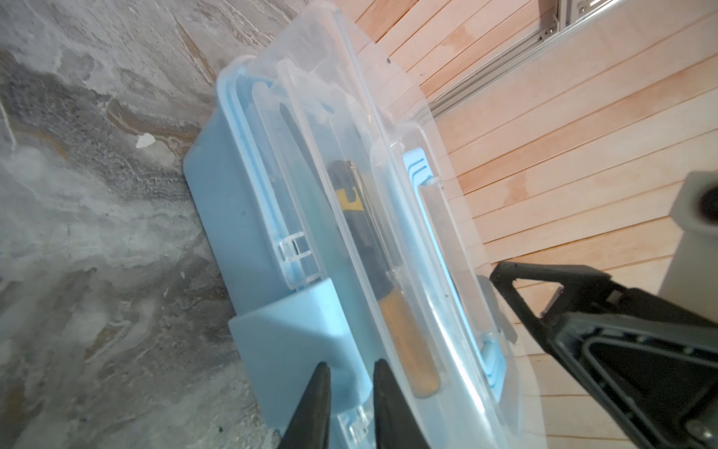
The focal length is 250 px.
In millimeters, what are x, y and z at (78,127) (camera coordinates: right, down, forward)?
(-141, -50, 129)

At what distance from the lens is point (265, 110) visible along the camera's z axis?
115mm

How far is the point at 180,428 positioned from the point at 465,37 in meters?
0.79

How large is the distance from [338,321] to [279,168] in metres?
0.07

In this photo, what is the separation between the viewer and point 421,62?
0.63m

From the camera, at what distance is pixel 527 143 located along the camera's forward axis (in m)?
0.63

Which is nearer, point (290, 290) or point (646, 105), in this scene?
point (290, 290)

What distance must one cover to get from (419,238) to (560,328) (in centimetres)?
8.7

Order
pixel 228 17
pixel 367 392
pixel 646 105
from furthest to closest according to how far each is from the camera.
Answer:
pixel 646 105, pixel 228 17, pixel 367 392

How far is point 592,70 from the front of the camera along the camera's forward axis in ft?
1.87

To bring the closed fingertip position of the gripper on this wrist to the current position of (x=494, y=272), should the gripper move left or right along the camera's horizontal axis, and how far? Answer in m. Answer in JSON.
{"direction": "right", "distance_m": 0.101}

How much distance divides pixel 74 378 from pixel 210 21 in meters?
0.26

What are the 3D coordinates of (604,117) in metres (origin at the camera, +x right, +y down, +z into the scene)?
(0.553, -0.233, 0.552)

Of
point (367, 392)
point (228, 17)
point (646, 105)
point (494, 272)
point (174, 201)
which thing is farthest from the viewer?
point (646, 105)

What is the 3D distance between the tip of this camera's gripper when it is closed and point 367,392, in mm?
8

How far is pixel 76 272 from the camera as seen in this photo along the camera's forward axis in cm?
11.3

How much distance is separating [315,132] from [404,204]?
0.05 metres

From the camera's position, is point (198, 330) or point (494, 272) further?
point (494, 272)

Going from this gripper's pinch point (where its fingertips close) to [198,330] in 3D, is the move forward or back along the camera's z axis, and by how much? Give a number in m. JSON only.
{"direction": "forward", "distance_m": 0.049}

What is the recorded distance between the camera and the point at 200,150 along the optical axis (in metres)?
0.15

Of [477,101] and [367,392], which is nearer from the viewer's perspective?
[367,392]

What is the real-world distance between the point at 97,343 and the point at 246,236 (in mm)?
75

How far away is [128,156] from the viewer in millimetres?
143

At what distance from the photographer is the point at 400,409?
6.9 centimetres

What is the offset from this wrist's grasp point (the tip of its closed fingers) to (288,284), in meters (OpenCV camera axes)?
(-0.027, -0.029, 0.018)

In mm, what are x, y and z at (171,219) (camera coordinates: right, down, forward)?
(-108, -7, 150)

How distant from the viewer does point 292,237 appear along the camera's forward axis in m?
0.11
